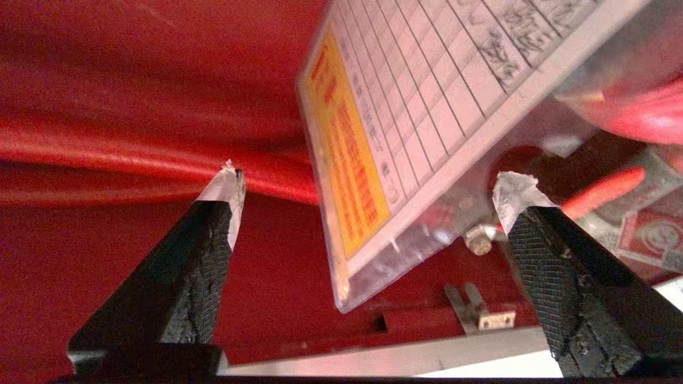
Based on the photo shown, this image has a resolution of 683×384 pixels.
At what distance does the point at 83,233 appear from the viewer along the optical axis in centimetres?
20.5

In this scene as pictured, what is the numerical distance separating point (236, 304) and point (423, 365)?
0.132 metres

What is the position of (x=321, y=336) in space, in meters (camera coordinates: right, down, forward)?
(-0.014, 0.096, 0.233)

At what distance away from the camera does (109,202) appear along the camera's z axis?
0.727 ft

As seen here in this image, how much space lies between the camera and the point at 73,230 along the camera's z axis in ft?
0.670

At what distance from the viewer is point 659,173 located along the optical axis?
0.787ft

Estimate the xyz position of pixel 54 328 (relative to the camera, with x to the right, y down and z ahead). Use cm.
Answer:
(-14.5, 6.8, 17.3)

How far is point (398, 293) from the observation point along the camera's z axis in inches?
11.57

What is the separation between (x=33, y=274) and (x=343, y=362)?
0.179m

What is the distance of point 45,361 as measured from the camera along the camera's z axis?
0.164 meters

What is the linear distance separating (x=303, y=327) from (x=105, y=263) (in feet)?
0.414

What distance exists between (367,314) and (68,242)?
199mm

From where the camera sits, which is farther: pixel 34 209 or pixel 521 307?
pixel 521 307

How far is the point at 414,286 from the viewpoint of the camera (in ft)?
1.001

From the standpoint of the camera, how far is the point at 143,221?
0.225 meters

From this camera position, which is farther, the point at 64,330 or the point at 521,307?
the point at 521,307

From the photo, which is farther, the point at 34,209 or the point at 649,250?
the point at 649,250
